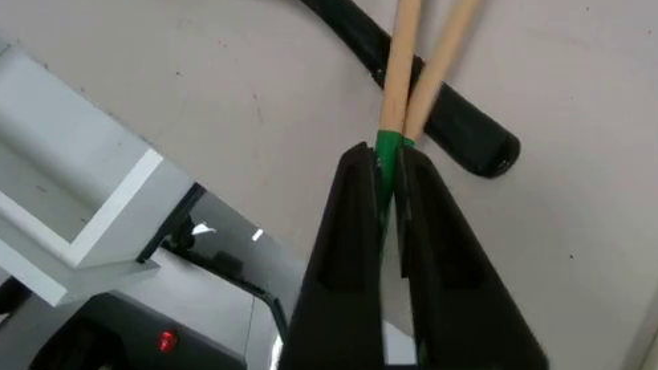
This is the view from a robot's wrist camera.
> If you measured from the camera, would the surface at [78, 350] or the surface at [563, 158] be closer?
the surface at [563, 158]
> Depth reading at the surface at [90, 25]?
about 16.1 centimetres
> I'm trying to tell which is farther from the camera, the surface at [592, 364] or the surface at [9, 162].
the surface at [9, 162]
> What's the z-distance of the surface at [600, 295] from the camera?
about 15.9 centimetres
